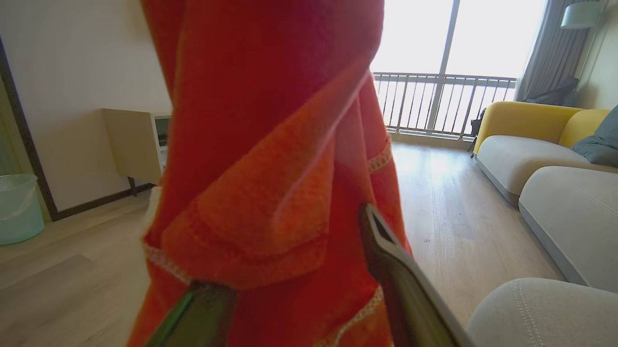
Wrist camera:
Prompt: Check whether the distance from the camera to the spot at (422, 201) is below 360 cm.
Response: yes

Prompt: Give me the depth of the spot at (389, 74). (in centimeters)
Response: approximately 327 cm

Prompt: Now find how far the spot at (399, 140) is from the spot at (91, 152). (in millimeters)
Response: approximately 3240 mm

